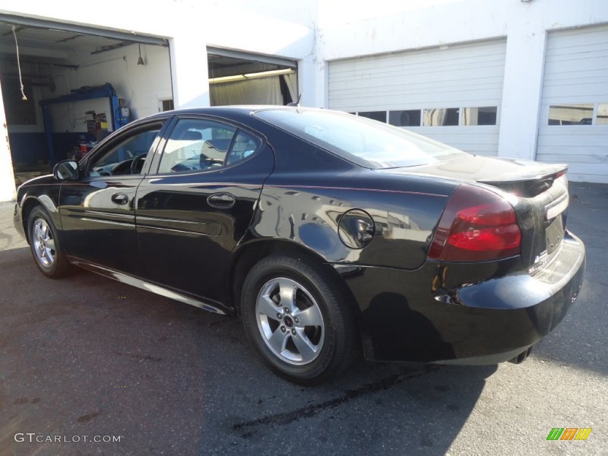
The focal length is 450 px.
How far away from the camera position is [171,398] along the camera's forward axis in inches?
96.8

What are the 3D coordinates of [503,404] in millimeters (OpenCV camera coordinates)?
(1044, 923, 2352)

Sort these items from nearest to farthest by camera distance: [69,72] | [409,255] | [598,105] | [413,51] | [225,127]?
[409,255] → [225,127] → [598,105] → [413,51] → [69,72]

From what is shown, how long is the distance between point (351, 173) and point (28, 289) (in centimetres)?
349

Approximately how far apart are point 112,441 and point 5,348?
1.46 meters

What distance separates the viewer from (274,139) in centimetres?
266

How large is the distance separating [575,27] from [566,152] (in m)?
2.79

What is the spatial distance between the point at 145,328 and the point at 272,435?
157 cm

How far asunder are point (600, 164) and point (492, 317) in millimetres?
10582

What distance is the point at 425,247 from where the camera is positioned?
78.6 inches

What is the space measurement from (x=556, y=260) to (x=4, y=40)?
16.6m

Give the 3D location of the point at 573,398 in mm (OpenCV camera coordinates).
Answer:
(1431, 905, 2387)

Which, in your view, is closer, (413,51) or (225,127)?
(225,127)

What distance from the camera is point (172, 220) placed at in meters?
2.94

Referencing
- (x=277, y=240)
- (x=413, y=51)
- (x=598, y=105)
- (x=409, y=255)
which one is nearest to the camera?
(x=409, y=255)

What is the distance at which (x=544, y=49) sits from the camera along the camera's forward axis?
10570mm

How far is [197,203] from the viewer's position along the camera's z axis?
2.80m

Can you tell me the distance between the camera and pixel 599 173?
1051cm

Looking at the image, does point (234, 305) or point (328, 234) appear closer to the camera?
point (328, 234)

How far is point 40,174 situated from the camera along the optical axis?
1488 centimetres

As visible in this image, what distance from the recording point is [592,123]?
34.0 ft

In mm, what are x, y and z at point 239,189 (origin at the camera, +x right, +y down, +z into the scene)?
(-376, -227, 2625)

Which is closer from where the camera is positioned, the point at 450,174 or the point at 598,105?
the point at 450,174
